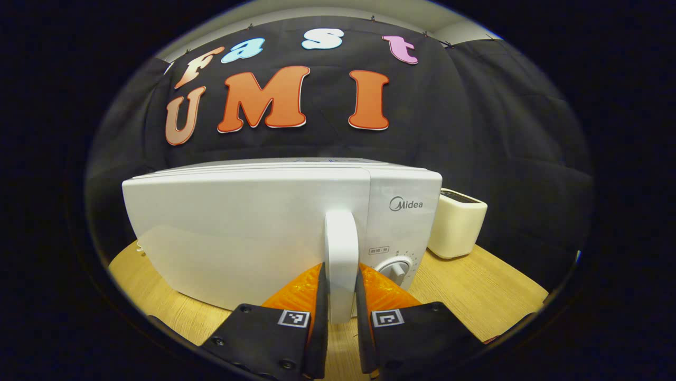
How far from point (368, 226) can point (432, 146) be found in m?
0.70

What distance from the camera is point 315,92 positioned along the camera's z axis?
0.53m

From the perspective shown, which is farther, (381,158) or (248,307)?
(381,158)

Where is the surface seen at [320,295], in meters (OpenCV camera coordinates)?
(-0.011, 0.073, 0.090)

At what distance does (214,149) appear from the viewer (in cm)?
53.2

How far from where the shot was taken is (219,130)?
0.51m

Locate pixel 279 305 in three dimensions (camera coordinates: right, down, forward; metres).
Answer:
(-0.035, 0.075, 0.076)

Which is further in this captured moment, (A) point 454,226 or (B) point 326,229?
(A) point 454,226

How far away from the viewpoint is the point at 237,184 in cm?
11.0

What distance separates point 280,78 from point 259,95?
0.370ft

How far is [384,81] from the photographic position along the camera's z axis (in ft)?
1.81

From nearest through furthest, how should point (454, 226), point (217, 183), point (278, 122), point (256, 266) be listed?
point (217, 183)
point (256, 266)
point (454, 226)
point (278, 122)

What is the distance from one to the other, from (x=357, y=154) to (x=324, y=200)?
0.54 meters

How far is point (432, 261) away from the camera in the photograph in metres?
0.34

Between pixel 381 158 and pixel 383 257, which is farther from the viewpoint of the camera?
pixel 381 158

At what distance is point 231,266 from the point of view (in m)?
0.13

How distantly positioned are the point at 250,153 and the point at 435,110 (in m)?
0.83

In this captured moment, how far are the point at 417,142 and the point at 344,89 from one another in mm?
395

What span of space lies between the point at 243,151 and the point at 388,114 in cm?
59.5

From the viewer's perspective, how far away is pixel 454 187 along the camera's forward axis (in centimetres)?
69.1

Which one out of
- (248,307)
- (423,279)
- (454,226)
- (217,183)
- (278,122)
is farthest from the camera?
(278,122)

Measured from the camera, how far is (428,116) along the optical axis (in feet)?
2.00

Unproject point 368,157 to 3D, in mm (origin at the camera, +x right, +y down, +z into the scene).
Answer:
(116, -164, 633)
